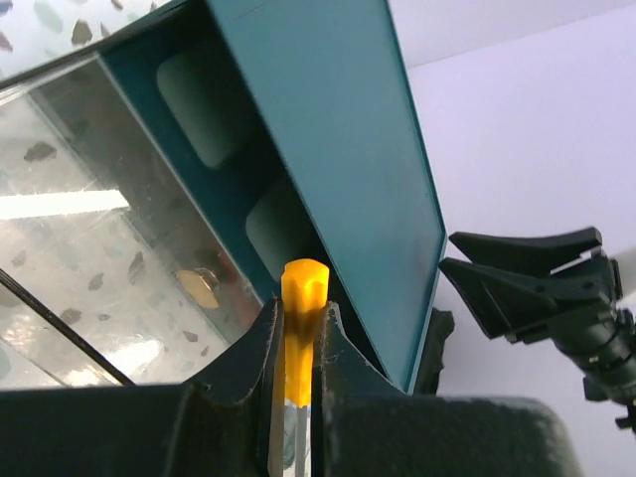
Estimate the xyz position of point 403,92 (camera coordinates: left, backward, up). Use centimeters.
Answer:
(-7.6, -36.8, 14.2)

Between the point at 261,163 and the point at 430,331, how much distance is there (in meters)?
0.561

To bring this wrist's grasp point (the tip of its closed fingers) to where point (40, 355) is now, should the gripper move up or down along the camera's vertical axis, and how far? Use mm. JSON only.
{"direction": "down", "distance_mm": 46}

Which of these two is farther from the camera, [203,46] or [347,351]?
[203,46]

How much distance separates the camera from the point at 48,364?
0.788 feet

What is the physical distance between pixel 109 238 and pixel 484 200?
713 millimetres

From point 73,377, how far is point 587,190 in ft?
2.670

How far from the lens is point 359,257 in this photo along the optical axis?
266mm

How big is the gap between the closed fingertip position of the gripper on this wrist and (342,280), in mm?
96

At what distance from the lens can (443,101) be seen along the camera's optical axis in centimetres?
80.4

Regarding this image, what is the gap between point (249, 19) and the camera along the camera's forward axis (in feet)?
0.567

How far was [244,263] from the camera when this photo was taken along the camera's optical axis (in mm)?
277

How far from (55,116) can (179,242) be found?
0.126m

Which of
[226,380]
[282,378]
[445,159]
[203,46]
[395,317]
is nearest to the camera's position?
[226,380]

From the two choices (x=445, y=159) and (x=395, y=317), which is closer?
(x=395, y=317)

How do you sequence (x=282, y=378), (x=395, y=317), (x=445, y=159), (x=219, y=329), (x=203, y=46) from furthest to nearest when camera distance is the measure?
(x=445, y=159), (x=219, y=329), (x=395, y=317), (x=203, y=46), (x=282, y=378)

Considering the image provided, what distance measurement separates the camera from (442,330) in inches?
30.33

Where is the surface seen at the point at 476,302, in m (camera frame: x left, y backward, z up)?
(-0.134, -0.341, -0.054)

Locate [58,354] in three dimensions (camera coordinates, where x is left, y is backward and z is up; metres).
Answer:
(0.170, -0.245, -0.072)

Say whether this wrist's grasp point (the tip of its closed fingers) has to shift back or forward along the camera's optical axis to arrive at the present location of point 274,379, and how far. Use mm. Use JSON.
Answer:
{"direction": "back", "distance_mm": 50}

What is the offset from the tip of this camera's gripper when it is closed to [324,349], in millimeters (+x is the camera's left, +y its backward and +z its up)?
(-8, 54, -2)

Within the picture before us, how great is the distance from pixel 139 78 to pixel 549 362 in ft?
2.845

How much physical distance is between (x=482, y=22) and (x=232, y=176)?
1.918ft

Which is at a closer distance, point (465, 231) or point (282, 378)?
point (282, 378)

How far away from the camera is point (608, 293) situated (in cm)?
28.3

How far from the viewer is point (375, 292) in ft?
0.947

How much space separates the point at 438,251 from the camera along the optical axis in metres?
0.453
